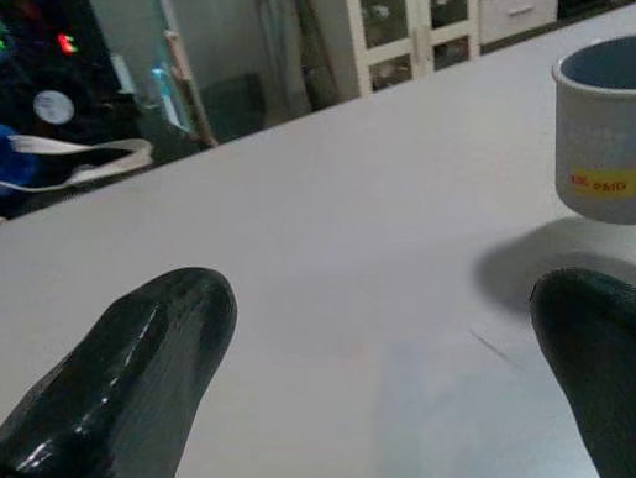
> Tell me if the spot at pixel (527, 245) is farther away than the spot at pixel (605, 94).
yep
> Need depth of the spot at pixel (183, 90) from the camera.
around 101.2 centimetres
> distance camera the spot at pixel (110, 369)
around 6.4 centimetres
> What's the z-distance of the spot at pixel (579, 378) from the camera?
around 8.7 centimetres
